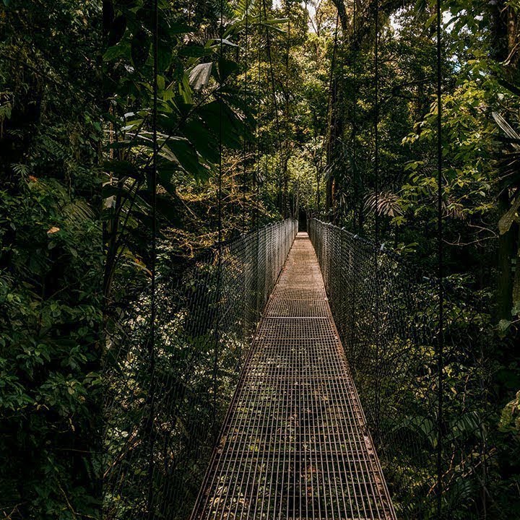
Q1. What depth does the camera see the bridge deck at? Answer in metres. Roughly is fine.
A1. Approximately 2.5 meters.

